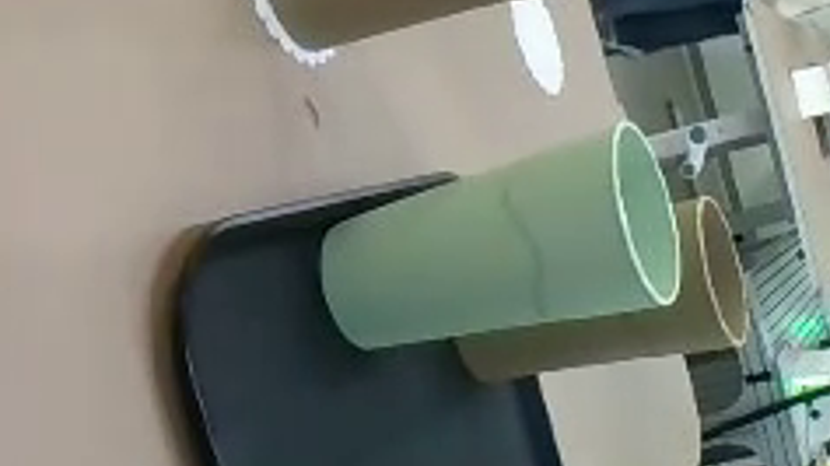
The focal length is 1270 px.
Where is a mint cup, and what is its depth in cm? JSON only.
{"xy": [565, 236], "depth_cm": 54.8}
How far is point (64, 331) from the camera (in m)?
0.430
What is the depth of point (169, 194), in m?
0.506
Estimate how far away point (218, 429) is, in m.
0.502
